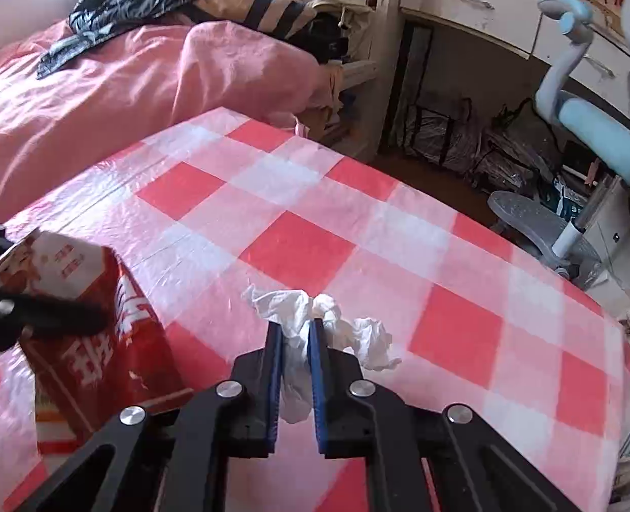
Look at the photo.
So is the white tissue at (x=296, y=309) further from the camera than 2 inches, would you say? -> Yes
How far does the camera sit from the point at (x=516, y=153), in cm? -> 99.2 centimeters from the camera.
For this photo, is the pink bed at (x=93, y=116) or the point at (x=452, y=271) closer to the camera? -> Going with the point at (x=452, y=271).
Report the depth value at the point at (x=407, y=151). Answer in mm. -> I'd say 1172 millimeters.
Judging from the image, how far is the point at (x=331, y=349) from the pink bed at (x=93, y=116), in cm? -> Around 33.3 centimeters, point to point.
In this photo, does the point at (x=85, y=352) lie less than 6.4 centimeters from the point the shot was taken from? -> No
